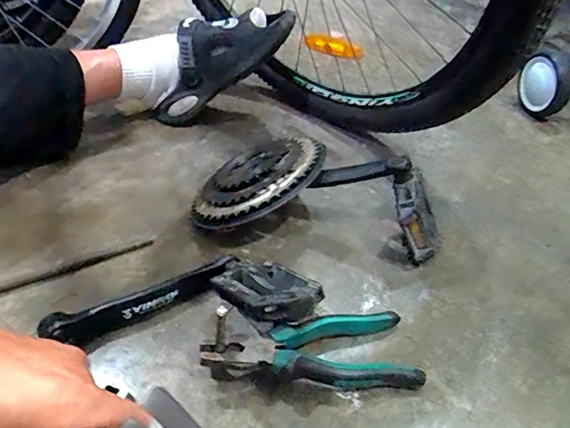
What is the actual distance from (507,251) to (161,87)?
0.52m

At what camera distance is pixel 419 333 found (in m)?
0.47

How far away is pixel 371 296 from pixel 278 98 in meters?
0.46

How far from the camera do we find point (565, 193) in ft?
2.17

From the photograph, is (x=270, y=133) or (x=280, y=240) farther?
(x=270, y=133)

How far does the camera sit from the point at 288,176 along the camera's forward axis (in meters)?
0.52

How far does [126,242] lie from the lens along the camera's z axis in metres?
0.55

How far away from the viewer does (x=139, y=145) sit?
27.68 inches

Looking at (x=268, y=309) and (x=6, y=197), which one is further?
(x=6, y=197)

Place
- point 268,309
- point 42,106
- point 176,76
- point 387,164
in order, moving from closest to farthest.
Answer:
point 268,309
point 387,164
point 42,106
point 176,76

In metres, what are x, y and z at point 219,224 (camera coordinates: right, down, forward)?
(-0.072, 0.012, 0.522)

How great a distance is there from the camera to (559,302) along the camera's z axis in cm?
51.0

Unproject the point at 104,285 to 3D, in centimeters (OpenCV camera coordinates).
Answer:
(-19.0, 7.5, 50.0)

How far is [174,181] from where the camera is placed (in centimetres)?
63.4

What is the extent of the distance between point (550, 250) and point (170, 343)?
0.45m

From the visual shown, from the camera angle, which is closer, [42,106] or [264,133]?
[42,106]

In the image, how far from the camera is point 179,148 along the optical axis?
705 millimetres

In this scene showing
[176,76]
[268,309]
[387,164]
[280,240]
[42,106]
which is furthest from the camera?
[176,76]

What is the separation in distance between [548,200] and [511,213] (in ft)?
0.22

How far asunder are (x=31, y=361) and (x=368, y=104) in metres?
0.59

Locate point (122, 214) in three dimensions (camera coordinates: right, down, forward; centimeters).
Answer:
(-19.7, 0.1, 57.8)

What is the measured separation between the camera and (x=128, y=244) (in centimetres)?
54.4

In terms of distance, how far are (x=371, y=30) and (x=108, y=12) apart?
0.40 metres
